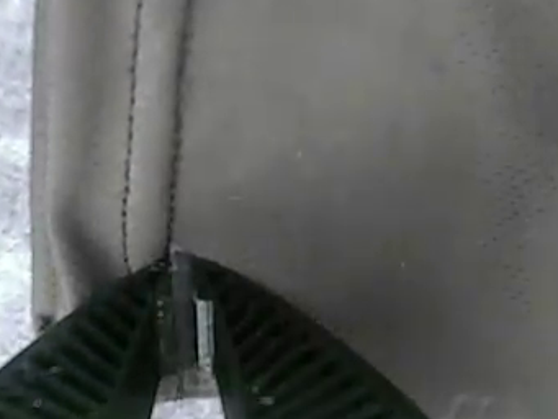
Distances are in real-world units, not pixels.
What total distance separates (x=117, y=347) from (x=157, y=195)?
0.079ft

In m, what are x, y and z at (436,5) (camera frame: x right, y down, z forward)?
(0.022, -0.029, 0.106)

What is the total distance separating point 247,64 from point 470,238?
0.148 feet

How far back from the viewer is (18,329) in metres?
0.12

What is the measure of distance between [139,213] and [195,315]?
0.059ft

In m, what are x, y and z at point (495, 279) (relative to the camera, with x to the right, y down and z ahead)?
(0.035, 0.011, 0.124)

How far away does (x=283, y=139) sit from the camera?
0.367ft

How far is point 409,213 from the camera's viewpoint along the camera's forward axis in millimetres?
119

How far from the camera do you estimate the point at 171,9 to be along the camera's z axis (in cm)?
10.2

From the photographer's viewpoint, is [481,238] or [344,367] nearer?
[344,367]

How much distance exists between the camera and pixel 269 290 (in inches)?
4.81

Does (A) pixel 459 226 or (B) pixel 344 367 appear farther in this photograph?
(A) pixel 459 226

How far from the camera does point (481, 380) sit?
131 mm

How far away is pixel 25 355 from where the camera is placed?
0.320 feet

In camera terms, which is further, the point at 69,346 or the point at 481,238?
the point at 481,238

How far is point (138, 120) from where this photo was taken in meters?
0.11

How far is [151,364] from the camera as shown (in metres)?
0.11

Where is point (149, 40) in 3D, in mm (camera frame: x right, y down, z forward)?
(-18, -24, 103)

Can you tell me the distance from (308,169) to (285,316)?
0.89 inches

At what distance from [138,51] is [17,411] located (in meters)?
0.05
